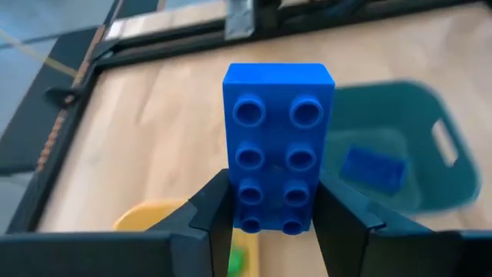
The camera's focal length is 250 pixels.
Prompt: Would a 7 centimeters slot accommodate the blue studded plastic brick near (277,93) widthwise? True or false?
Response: True

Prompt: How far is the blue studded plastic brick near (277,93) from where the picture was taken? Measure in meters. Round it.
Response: The blue studded plastic brick near (277,93) sits about 0.07 meters away.

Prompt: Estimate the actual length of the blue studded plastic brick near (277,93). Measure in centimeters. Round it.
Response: I'd guess 6 centimeters.

